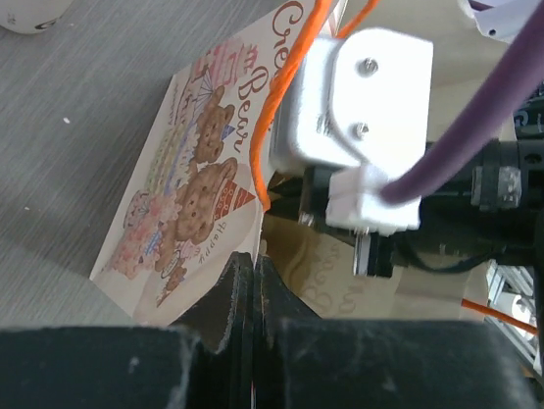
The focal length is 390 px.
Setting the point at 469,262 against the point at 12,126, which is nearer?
the point at 469,262

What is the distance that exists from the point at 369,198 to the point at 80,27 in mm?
329

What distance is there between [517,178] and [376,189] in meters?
0.083

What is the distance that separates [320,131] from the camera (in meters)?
0.116

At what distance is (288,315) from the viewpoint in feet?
0.279

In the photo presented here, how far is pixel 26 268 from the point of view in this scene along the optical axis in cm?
30.7

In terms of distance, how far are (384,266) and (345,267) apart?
0.094 metres

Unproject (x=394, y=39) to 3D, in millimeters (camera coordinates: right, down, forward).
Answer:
(38, -51, 120)

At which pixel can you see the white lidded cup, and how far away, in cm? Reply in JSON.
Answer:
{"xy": [20, 10], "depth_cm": 25.0}

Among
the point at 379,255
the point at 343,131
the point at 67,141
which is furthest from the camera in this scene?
the point at 67,141

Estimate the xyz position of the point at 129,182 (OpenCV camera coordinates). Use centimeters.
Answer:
(-12.8, -1.9, 34.2)

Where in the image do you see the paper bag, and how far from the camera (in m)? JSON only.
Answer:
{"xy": [185, 186], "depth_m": 0.225}

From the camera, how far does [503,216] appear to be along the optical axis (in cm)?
16.0

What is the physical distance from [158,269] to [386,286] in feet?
0.440

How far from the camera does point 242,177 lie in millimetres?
166

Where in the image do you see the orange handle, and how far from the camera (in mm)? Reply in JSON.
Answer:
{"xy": [282, 93], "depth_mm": 123}

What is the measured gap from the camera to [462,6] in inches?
7.83

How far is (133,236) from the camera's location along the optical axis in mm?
277

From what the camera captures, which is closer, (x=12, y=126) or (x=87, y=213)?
(x=12, y=126)

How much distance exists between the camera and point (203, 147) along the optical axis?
219 millimetres
